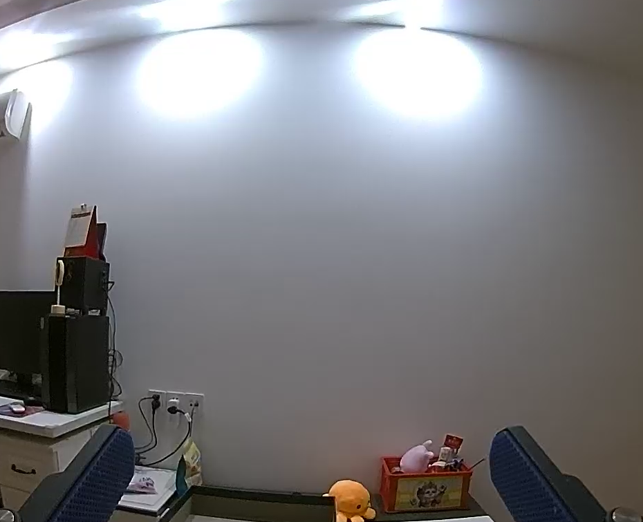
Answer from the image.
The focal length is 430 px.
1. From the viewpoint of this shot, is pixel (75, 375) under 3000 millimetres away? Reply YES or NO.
YES
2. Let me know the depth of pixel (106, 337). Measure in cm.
154.4
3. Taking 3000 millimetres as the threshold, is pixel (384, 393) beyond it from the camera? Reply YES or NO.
NO
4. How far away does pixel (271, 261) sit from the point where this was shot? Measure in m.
1.699
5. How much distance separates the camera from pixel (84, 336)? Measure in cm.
139.4
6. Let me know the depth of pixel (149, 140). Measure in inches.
70.9
